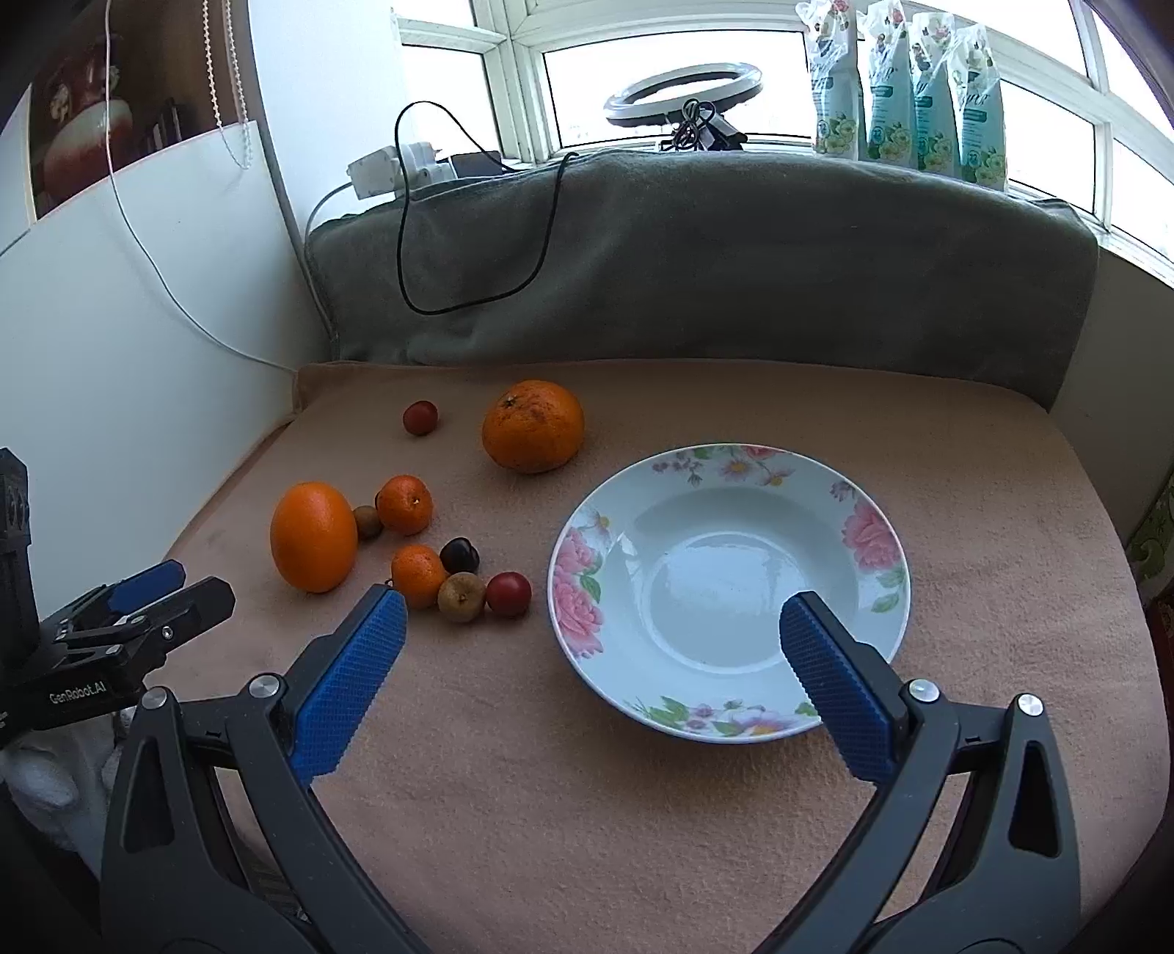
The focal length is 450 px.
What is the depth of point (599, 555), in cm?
23.5
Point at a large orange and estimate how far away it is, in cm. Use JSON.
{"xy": [532, 432], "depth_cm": 29.6}
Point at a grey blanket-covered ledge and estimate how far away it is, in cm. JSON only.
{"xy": [780, 256], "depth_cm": 29.5}
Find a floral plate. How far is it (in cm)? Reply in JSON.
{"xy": [679, 564], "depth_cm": 24.2}
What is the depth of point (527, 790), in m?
0.159
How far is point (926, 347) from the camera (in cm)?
30.1
